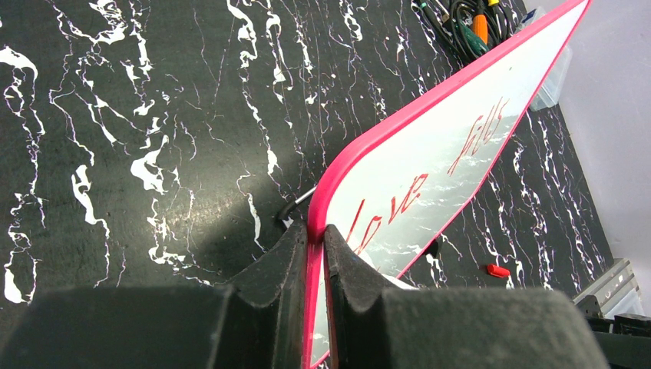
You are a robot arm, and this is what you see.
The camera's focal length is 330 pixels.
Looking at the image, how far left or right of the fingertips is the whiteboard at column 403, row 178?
Right: 50 millimetres
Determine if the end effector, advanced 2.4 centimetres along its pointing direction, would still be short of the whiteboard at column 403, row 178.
Yep
